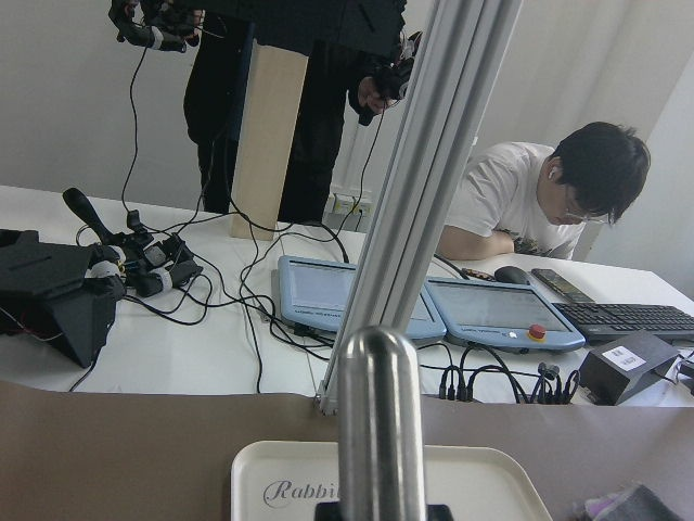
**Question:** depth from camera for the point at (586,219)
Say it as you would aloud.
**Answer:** One hundred twenty-three centimetres

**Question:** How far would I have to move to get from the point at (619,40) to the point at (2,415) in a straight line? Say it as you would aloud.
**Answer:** Two hundred forty-seven centimetres

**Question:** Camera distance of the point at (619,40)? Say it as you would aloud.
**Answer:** Two hundred twelve centimetres

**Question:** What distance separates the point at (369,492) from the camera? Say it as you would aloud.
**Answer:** Ten centimetres

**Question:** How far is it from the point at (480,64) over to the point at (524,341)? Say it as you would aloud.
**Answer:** Sixty-five centimetres

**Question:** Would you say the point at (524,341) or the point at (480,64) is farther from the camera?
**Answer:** The point at (524,341)

